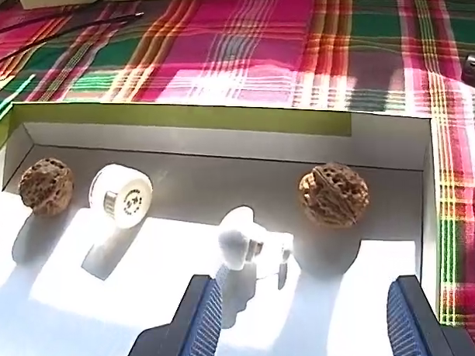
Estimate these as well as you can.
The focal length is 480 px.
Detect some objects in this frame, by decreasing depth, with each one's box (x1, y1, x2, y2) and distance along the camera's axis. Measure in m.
- small white plastic object: [89, 164, 153, 230], 0.210 m
- small white plastic object: [217, 206, 268, 271], 0.188 m

